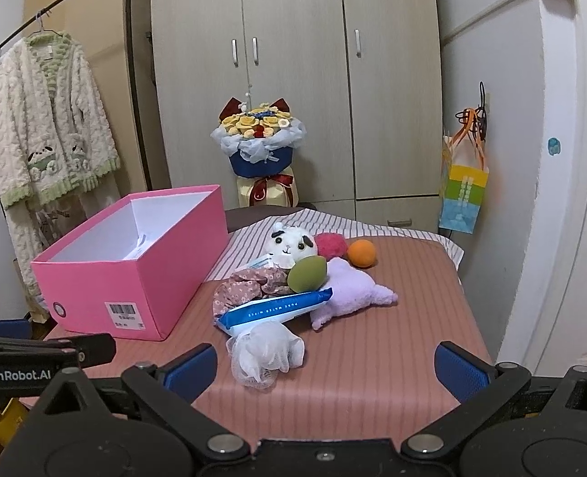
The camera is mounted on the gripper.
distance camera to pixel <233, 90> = 111 centimeters
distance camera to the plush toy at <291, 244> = 44 centimeters
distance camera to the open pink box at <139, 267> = 33 centimeters
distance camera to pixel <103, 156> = 117 centimeters
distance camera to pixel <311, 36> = 103 centimeters
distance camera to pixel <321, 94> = 111 centimeters
